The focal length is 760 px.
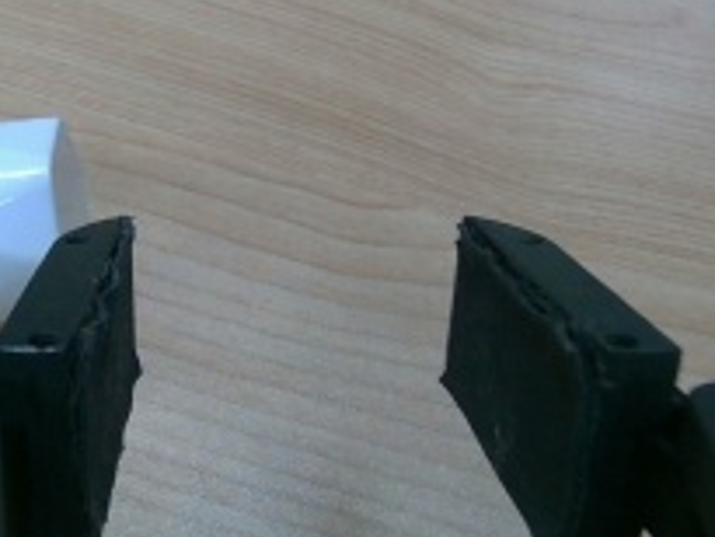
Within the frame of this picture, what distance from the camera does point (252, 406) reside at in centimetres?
15.0

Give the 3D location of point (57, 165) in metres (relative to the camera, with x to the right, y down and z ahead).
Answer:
(-0.053, -0.018, 0.127)

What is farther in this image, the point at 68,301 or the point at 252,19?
the point at 252,19

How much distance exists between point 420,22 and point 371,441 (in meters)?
0.120

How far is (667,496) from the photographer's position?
7.6 centimetres

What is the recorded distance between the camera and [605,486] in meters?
0.078

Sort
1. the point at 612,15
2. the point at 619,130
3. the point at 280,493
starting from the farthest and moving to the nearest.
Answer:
1. the point at 612,15
2. the point at 619,130
3. the point at 280,493

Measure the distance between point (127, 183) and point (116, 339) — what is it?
91 mm

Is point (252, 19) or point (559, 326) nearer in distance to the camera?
point (559, 326)

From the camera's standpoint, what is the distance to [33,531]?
71mm

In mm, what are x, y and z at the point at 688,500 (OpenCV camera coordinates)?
(28, 20, 72)

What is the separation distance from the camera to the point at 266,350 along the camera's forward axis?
6.17 inches

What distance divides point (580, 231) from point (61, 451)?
144 mm

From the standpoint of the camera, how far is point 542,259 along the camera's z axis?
93 mm

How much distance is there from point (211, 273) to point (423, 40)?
94 millimetres

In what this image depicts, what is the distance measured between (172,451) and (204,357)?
0.066 feet

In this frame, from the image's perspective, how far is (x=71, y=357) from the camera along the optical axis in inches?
2.71

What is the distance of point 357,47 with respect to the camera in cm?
20.4

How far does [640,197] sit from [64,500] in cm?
16.1

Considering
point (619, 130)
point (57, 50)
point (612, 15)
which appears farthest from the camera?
point (612, 15)

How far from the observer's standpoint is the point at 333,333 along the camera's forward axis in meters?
0.161

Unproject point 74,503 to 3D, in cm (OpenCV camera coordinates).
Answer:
(-2.8, 2.3, 7.2)

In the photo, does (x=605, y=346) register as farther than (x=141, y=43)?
No
